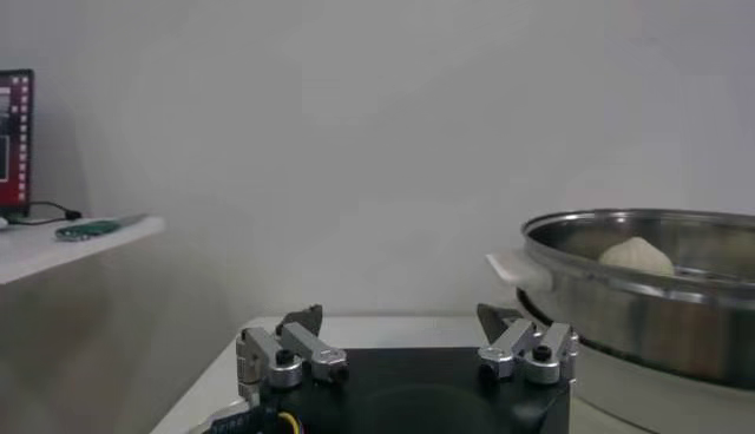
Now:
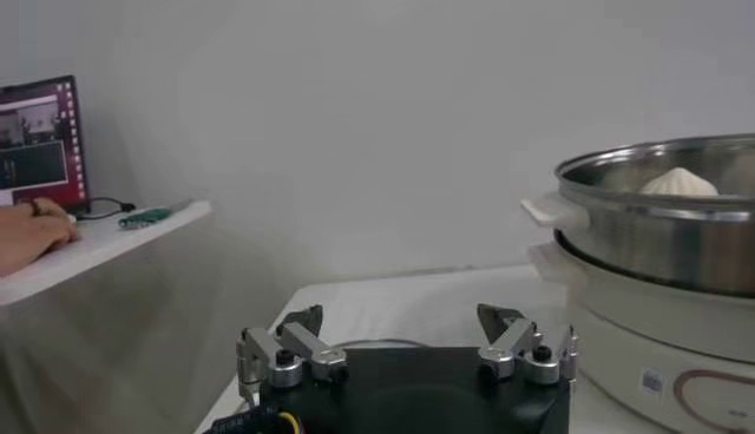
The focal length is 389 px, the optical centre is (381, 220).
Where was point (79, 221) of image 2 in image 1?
[12, 225]
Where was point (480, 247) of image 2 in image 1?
[442, 293]
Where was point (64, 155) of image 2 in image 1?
[8, 151]
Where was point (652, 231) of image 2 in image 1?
[612, 302]
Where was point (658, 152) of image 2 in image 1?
[620, 219]
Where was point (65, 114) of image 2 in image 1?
[16, 109]
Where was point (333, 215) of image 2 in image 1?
[295, 245]
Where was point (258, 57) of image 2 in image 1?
[237, 78]
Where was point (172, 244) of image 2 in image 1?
[118, 259]
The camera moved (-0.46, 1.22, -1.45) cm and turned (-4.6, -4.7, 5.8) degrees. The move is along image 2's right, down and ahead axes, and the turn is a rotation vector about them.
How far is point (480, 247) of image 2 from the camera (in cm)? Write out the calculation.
Match in image 1: (442, 293)
Lens distortion: small
With the camera's turn undone = (442, 293) rotated by (4.6, 4.7, -5.8) degrees = (480, 254)
Shift in y = 254 - 247 = 7 px, too small to triangulate
Depth by eye: about 73.3 cm
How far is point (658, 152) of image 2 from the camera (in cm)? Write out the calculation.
Match in image 1: (620, 219)
Lens distortion: small
With the camera's turn undone = (620, 219) rotated by (4.6, 4.7, -5.8) degrees = (665, 159)
Shift in x = 665 - 658 = 7 px, too small to triangulate
Depth by eye: about 47.9 cm
